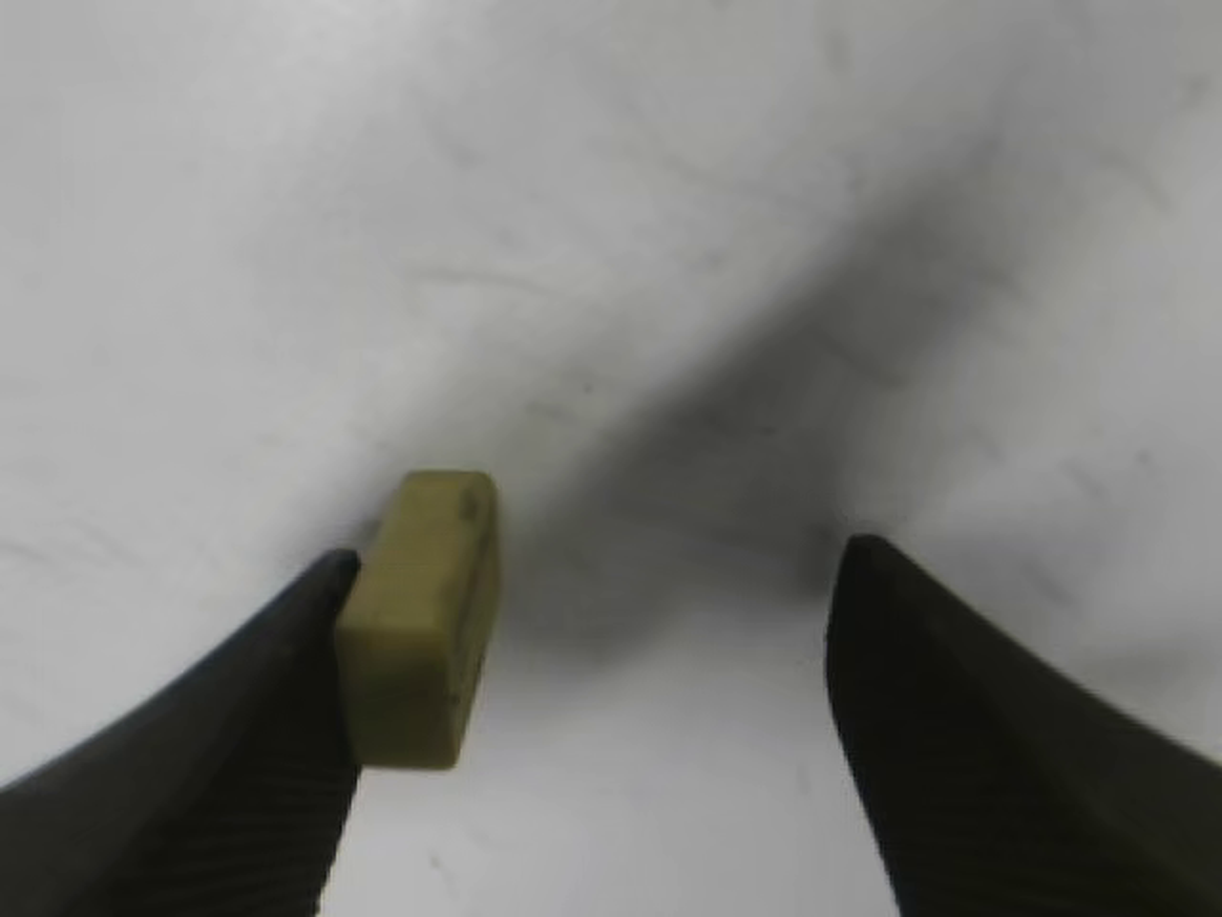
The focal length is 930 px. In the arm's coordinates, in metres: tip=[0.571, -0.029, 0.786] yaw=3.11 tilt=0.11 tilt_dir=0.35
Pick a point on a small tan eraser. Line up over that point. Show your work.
Small tan eraser: pixel (422, 616)
Where the gripper would land: (612, 568)
Offset right in the picture ≈ -0.018 m
Offset up in the picture ≈ 0.014 m (measured parallel to the ground, though from here the point appears below the landing spot)
Picture right, in the arm's axes = (cos(yaw), sin(yaw)) = (cos(3.11), sin(3.11)) = (-1.000, 0.032)
Picture up, in the arm's axes = (-sin(yaw), cos(yaw)) = (-0.032, -1.000)
Move = offset right · picture right + offset up · picture up = -0.018 · (-1.000, 0.032) + 0.014 · (-0.032, -1.000) = (0.018, -0.015) m
Goal = tip + move = (0.571, -0.029) + (0.018, -0.015) = (0.589, -0.044) m
Length of the move = √(0.018² + (-0.015)²) = 0.023 m
Lined up to begin with (within 0.02 m)? 0.023 ≥ 0.02, so no
